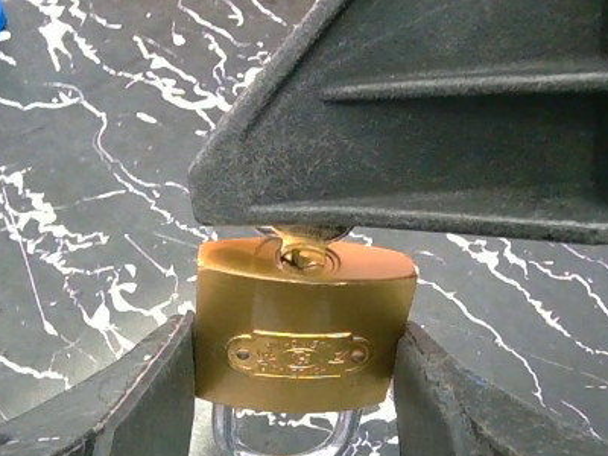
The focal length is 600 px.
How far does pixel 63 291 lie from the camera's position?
24.0 centimetres

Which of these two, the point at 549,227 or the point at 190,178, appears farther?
the point at 190,178

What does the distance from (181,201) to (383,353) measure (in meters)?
0.159

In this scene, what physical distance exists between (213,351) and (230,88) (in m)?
0.205

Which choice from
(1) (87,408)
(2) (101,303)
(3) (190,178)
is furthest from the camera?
(2) (101,303)

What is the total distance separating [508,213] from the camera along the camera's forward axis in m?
0.097

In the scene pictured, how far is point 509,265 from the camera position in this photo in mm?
271

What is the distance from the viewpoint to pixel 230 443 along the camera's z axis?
0.500 feet

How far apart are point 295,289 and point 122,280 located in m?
0.143

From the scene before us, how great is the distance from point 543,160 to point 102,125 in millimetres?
239

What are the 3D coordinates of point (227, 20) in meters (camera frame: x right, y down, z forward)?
(-0.043, -0.117, 0.342)

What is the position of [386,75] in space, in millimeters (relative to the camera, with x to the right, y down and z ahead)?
(14, -25, 100)

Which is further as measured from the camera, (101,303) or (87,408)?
(101,303)

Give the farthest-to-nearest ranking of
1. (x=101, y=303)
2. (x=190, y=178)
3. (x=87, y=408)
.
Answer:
(x=101, y=303) > (x=190, y=178) > (x=87, y=408)

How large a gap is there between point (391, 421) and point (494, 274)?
0.086m

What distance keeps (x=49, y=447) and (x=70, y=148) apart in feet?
0.759

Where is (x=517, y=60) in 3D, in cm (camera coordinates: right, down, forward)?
(3.3, -2.6, 9.4)

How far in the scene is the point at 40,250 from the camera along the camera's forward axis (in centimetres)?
24.9

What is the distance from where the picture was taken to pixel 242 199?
11.5 centimetres

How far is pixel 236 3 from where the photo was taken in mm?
351

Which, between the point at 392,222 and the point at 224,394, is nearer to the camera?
the point at 392,222

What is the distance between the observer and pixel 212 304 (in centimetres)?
12.9

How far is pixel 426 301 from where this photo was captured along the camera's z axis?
0.256m
